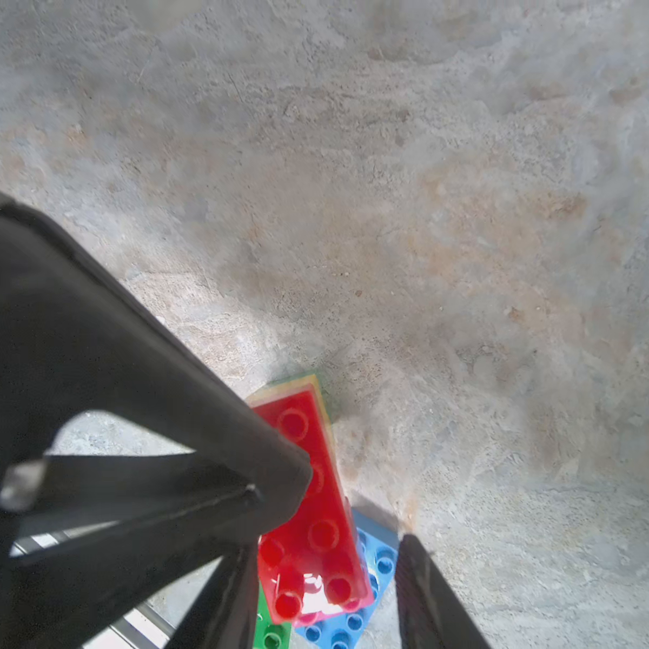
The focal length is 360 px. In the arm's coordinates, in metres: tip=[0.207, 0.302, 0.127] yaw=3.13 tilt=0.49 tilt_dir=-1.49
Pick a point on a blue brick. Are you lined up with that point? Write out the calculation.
Blue brick: pixel (373, 542)
Spot straight below the gripper: (333, 500)
Error right in the picture ≈ 0.020 m
Error up in the picture ≈ -0.048 m
Picture right, in the arm's axes = (cos(yaw), sin(yaw)) = (cos(3.13), sin(3.13)) = (-1.000, 0.012)
Picture up, in the arm's axes = (-sin(yaw), cos(yaw)) = (-0.012, -1.000)
Move = error right × picture right + error up × picture up = 0.020 × (-1.000, 0.012) + (-0.048) × (-0.012, -1.000) = (-0.019, 0.048) m
Goal = tip + move = (0.207, 0.302) + (-0.019, 0.048) = (0.188, 0.350) m
Length of the move = √((-0.019)² + 0.048²) = 0.052 m
Lined up (within 0.02 m)? 0.052 ≥ 0.02, so no
